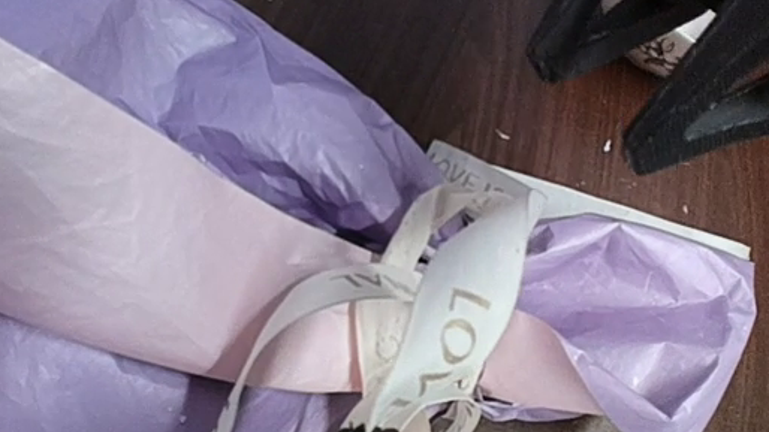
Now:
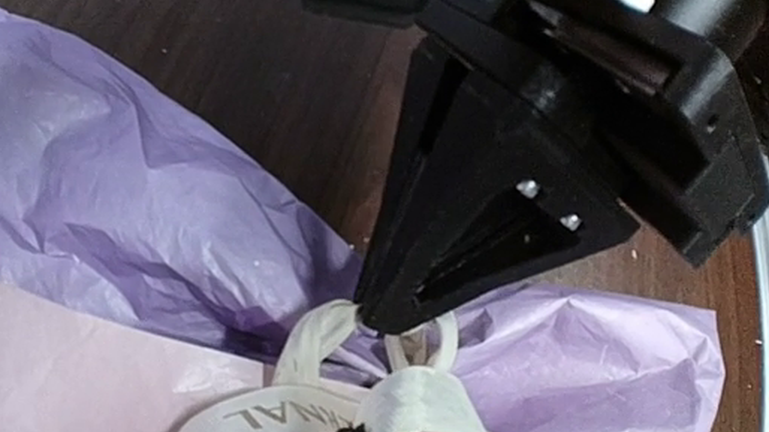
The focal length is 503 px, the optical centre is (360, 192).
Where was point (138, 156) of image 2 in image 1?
[264, 74]
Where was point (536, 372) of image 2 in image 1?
[588, 288]
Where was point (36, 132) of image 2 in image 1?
[171, 53]
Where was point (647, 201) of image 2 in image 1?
moved
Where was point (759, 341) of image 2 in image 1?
out of view
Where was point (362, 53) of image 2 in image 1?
[448, 10]
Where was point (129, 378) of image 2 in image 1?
[256, 242]
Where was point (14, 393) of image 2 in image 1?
[169, 236]
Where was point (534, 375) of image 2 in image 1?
[587, 291]
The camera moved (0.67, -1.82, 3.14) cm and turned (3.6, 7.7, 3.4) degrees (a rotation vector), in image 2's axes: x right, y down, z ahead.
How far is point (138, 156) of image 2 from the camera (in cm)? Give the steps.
In image 1: (264, 74)
Lens distortion: too large to triangulate
Depth by eye: about 14.5 cm
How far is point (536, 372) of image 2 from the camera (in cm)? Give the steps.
In image 1: (588, 288)
Lens distortion: too large to triangulate
Depth by eye: about 16.3 cm
